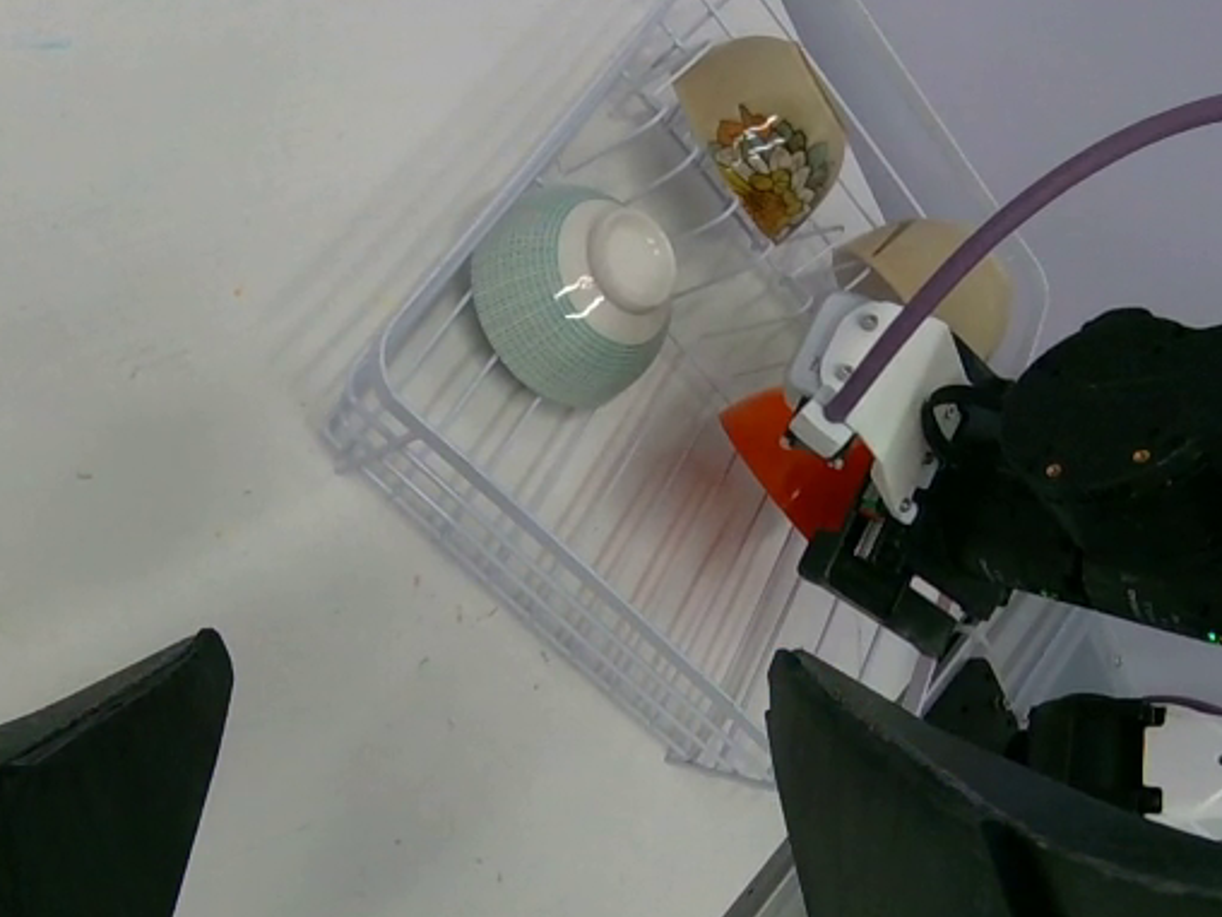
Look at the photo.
Work out which of the pale mint bowl located at (571, 270) and the dish rack located at (619, 523) is closer to the camera. Answer: the pale mint bowl
Does the pale mint bowl located at (571, 270) measure wider than 0.2 meters across? Answer: no
